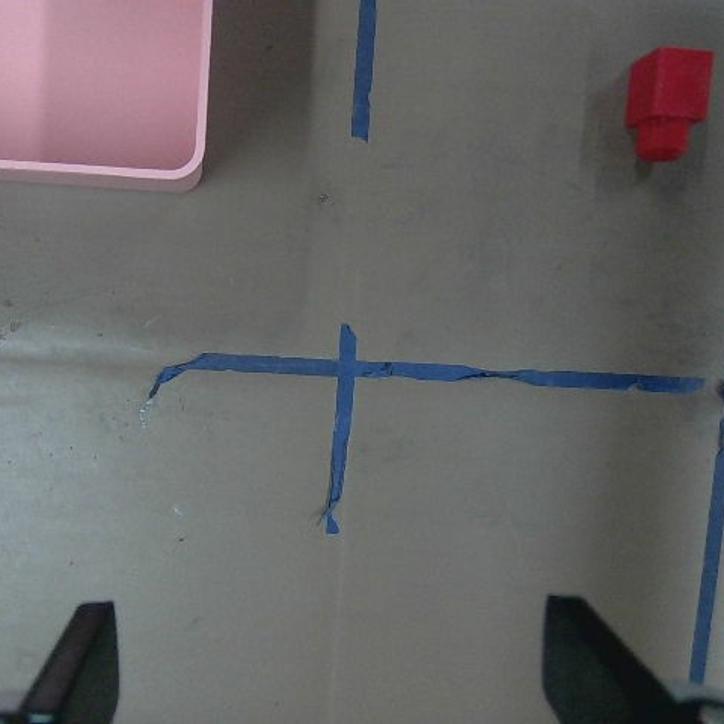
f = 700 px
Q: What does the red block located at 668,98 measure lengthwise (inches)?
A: 2.3
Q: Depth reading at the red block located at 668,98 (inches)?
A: 15.0
